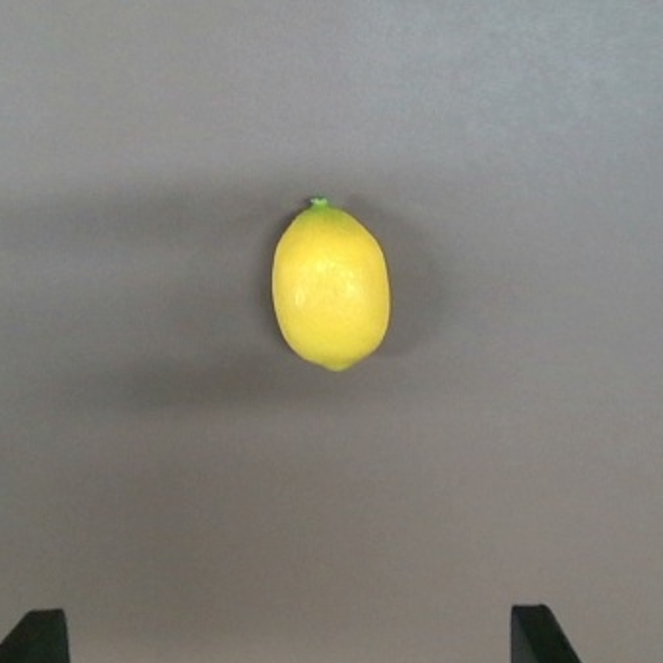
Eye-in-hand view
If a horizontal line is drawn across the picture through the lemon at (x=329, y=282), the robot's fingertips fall below it.
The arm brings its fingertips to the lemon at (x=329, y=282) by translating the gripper 0.007 metres to the right, 0.065 metres up and 0.227 metres forward.
